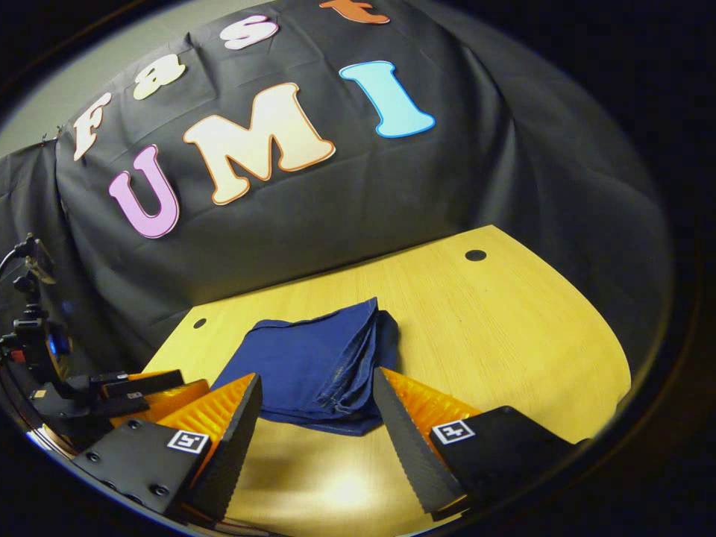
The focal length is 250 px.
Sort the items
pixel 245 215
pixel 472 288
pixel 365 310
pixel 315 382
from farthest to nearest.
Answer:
pixel 245 215
pixel 472 288
pixel 365 310
pixel 315 382

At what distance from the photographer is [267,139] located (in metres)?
0.550

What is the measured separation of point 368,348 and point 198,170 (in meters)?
0.708

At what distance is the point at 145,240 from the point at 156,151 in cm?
35.8

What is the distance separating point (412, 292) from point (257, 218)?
48.6cm

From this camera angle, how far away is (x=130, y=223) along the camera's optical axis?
0.536 metres

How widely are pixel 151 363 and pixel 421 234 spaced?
1.014 metres

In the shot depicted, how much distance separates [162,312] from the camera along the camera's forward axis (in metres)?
0.712

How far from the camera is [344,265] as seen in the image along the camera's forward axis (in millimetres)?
751

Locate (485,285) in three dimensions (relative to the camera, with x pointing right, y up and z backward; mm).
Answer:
(294, -40, -497)

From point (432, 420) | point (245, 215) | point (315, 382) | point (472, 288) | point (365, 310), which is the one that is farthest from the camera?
point (245, 215)

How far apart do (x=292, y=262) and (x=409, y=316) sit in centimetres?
41.1

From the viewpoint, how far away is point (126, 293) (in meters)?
0.630

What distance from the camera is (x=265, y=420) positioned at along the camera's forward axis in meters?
0.305

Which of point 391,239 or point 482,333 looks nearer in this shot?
point 482,333

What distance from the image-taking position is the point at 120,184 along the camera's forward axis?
447 millimetres

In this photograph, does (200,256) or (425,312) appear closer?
(425,312)

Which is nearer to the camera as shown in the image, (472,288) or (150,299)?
(472,288)

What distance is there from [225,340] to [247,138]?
65.7cm

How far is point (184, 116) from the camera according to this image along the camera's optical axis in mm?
451

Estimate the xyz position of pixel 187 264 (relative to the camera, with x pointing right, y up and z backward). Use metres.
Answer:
(-0.566, 0.019, -0.663)

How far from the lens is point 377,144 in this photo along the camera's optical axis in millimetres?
593

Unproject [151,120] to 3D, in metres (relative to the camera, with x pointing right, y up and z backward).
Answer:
(-0.607, 0.554, -0.393)
